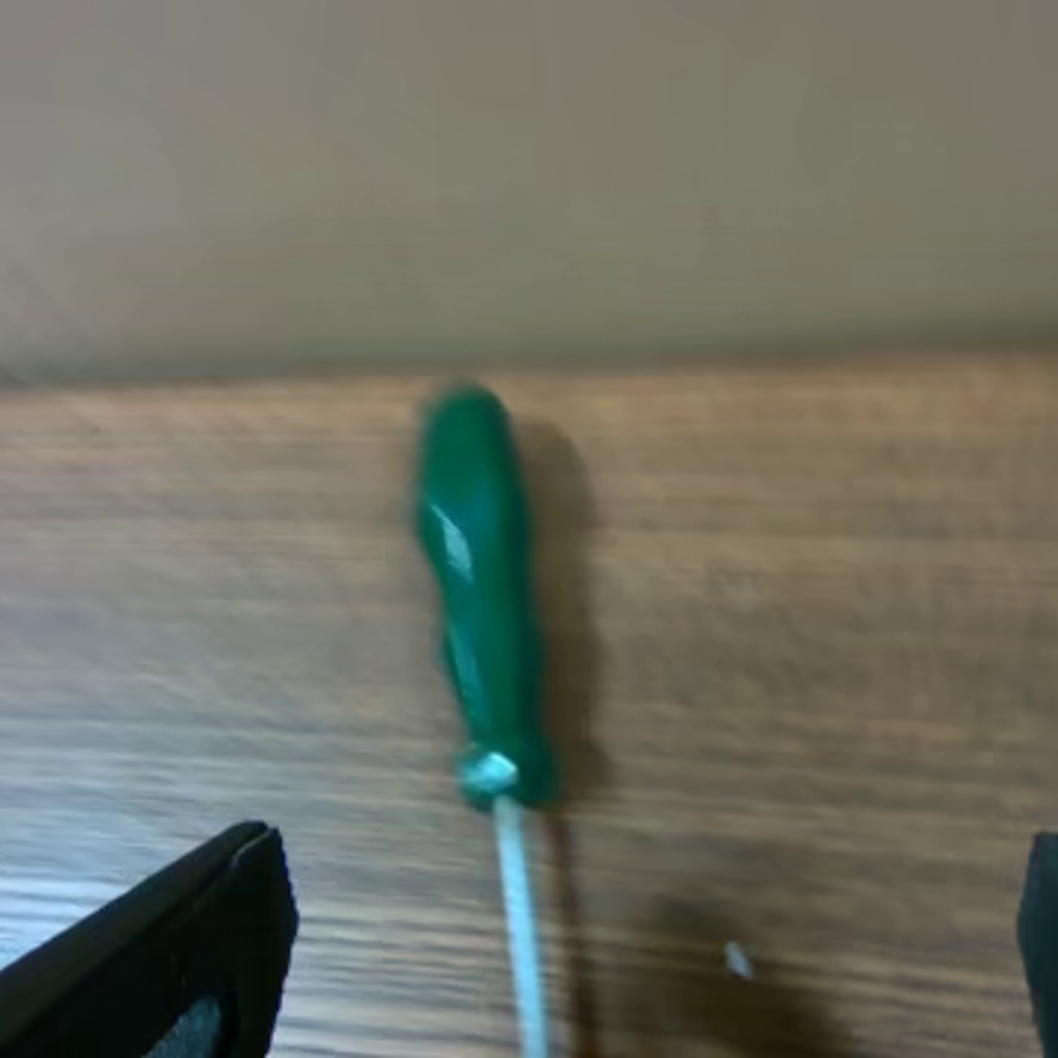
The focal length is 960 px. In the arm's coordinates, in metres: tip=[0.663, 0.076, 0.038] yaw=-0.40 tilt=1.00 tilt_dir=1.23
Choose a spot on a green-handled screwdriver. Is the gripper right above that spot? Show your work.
Green-handled screwdriver: pixel (474, 589)
Going straight down, the gripper lands at: (683, 947)
Error right in the image ≈ -0.032 m
Error up in the image ≈ 0.052 m
Image right, in the arm's axes = (cos(yaw), sin(yaw)) = (cos(-0.40), sin(-0.40)) = (0.921, -0.389)
Image up, in the arm's axes = (-sin(yaw), cos(yaw)) = (0.389, 0.921)
Move = error right × image right + error up × image up = -0.032 × (0.921, -0.389) + 0.052 × (0.389, 0.921) = (-0.009, 0.060) m
Target = tip + move = (0.663, 0.076) + (-0.009, 0.060) = (0.654, 0.136) m
Length of the move = √((-0.009)² + 0.060²) = 0.061 m
Lined up (within 0.02 m)? 0.061 ≥ 0.02, so no
